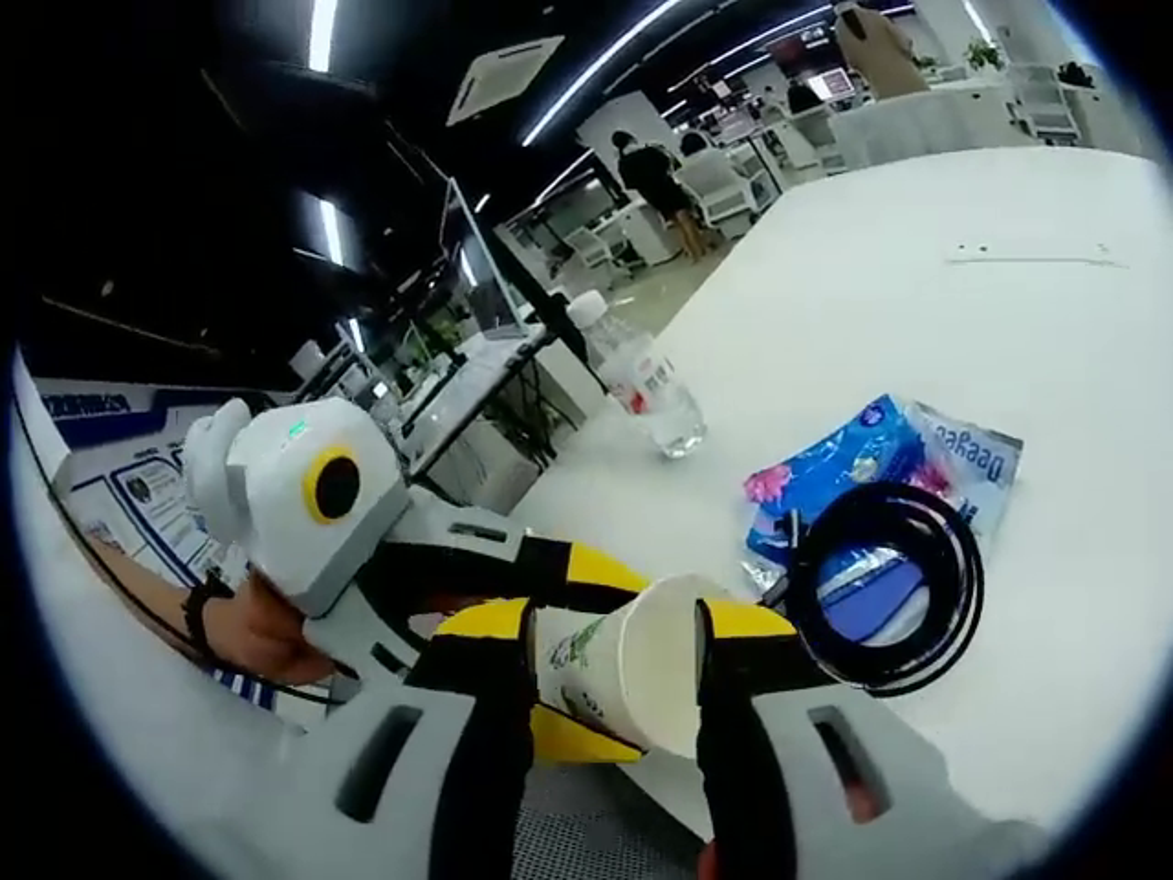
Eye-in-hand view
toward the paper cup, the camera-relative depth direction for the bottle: closer
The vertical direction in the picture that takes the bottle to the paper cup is down.
